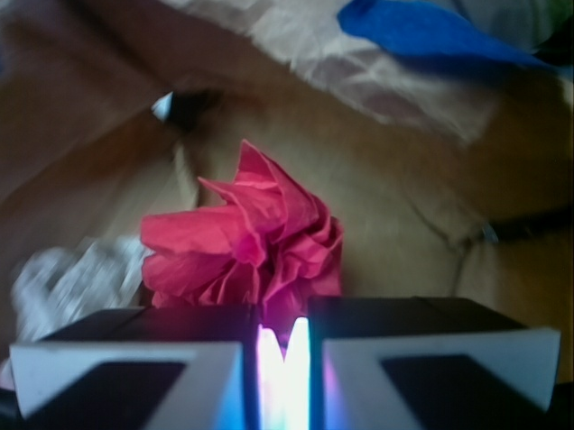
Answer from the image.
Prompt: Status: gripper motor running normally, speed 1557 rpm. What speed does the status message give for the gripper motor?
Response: The gripper motor speed is 1557 rpm.

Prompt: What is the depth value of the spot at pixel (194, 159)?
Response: about 155 mm

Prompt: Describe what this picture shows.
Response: A crumpled piece of red paper sits in front of the gripper's jaws on a brown, papery surface, with some clear plastic to the left and something blue near the top.

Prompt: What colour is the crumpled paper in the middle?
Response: Pinkish red

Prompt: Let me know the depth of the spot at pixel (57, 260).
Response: about 109 mm

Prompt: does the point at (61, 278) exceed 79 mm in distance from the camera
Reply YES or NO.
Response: YES

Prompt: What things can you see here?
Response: Crumpled paper, clear plastic, a blue item, brown papery material, gripper jaws

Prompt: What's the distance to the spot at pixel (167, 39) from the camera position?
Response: about 87 mm

